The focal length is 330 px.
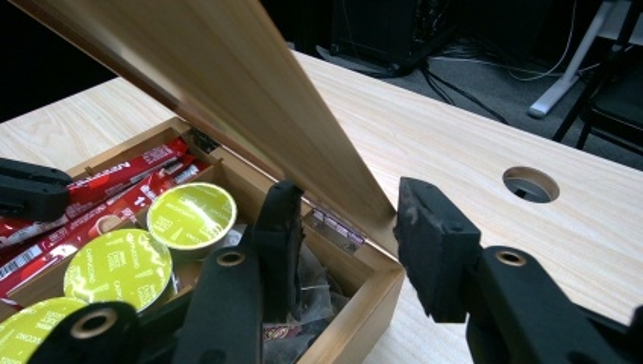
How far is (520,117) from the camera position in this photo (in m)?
1.485

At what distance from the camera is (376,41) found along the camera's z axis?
5.453ft

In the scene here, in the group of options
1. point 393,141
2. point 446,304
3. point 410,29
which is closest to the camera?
point 446,304

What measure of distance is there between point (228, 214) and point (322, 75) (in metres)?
0.335

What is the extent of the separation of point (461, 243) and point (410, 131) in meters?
0.330

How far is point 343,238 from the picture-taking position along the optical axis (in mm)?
192

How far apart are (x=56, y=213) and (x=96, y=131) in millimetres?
252

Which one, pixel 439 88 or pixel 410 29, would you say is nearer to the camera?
pixel 410 29

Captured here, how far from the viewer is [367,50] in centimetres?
171.5

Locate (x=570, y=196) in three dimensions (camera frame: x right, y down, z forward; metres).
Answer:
(0.235, 0.014, 0.308)

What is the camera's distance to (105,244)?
0.190 m

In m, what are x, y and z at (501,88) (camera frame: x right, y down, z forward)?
(0.920, -0.475, 1.674)

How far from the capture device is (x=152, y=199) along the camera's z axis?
0.216 m

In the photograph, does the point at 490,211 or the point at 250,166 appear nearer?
the point at 250,166

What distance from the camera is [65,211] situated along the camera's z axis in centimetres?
20.2

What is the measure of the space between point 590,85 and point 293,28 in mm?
1250

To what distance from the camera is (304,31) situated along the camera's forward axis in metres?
1.594

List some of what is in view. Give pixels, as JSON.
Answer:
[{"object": "lid", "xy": [226, 84]}]
